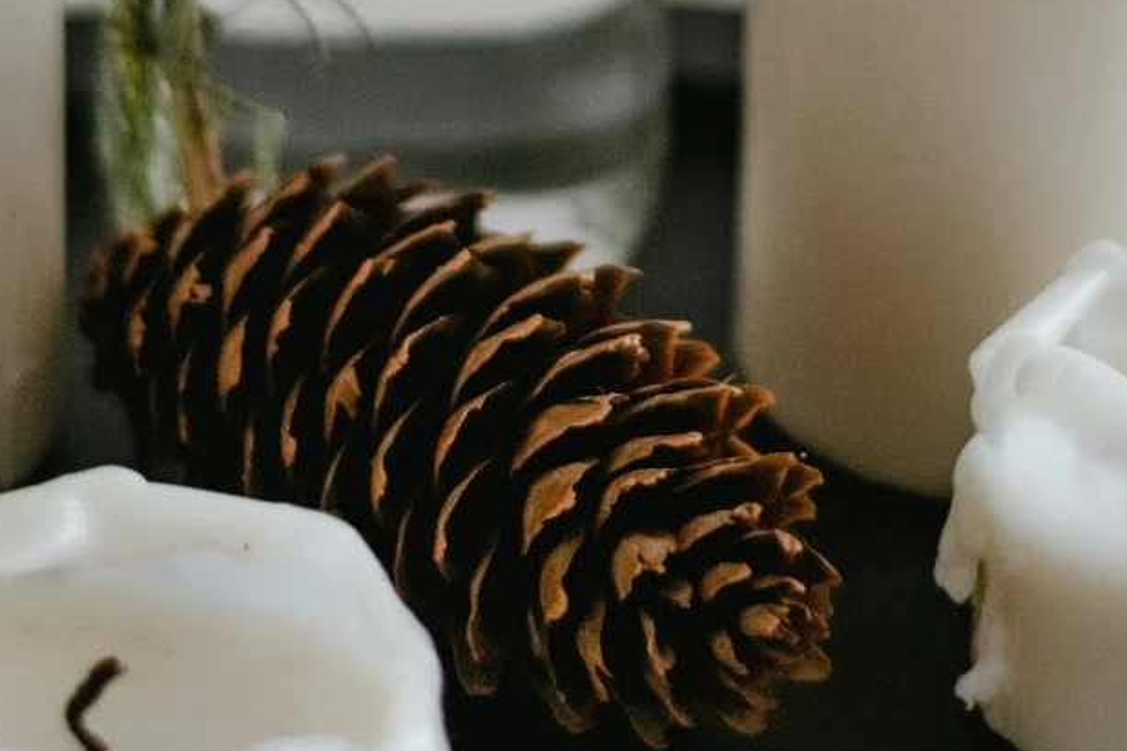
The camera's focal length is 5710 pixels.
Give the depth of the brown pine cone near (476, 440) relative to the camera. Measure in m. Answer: 0.663
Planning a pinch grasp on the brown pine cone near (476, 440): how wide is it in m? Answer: 0.042
